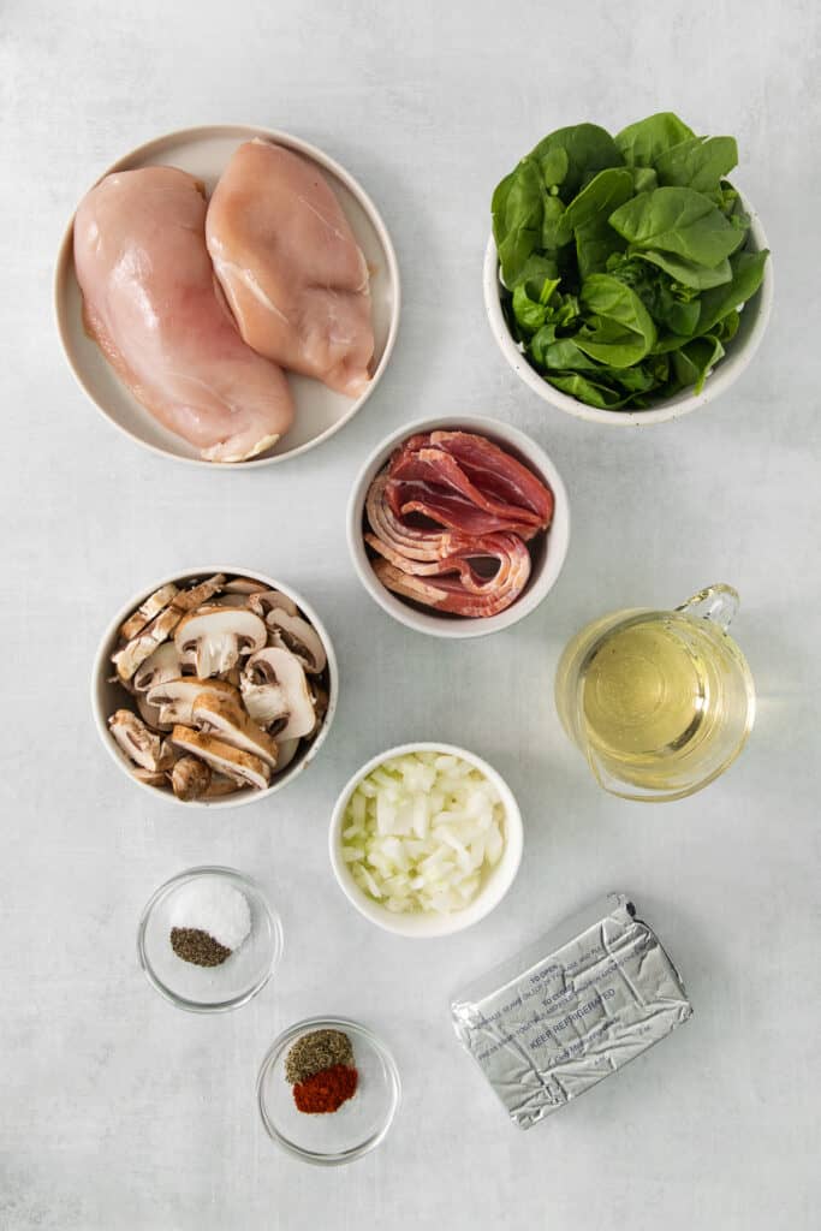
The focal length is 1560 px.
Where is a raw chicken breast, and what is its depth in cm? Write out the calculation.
Pixel: (172, 314)
Opposite edges: (106, 176), (247, 457)
Span in pixels = sqrt((247 - 106)^2 + (457 - 176)^2) = 314 px
Physical span ≈ 17.1 cm
Depth = focal length * physical span / span in pixels = 1560 * 17.1 / 314 = 85.0 cm
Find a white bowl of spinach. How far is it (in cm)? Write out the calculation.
Pixel: (628, 269)
Opposite edges: (618, 135), (637, 422)
Span in pixels = sqrt((637 - 618)^2 + (422 - 135)^2) = 288 px
Physical span ≈ 14.1 cm
Depth = focal length * physical span / span in pixels = 1560 * 14.1 / 288 = 76.4 cm
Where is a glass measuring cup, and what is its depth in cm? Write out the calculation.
Pixel: (659, 696)
Opposite edges: (602, 784), (727, 587)
Span in pixels = sqrt((727 - 602)^2 + (784 - 587)^2) = 233 px
Physical span ≈ 12.6 cm
Depth = focal length * physical span / span in pixels = 1560 * 12.6 / 233 = 84.4 cm
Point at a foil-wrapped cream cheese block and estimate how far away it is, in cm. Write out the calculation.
Pixel: (571, 1010)
Opposite edges: (482, 1071), (660, 943)
Span in pixels = sqrt((660 - 482)^2 + (1071 - 943)^2) = 219 px
Physical span ≈ 12.2 cm
Depth = focal length * physical span / span in pixels = 1560 * 12.2 / 219 = 86.9 cm
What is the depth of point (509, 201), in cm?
76.7
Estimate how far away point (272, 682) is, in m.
0.814
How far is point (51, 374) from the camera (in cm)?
89.3
